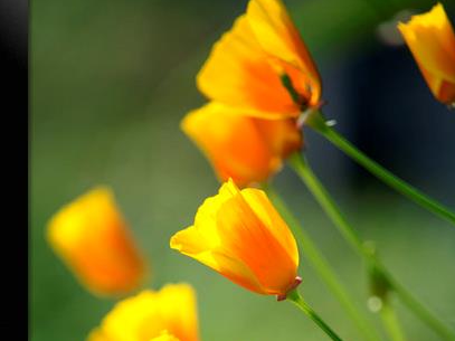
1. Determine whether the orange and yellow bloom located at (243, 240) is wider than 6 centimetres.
no
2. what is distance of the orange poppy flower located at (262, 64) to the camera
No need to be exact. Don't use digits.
forty-four centimetres
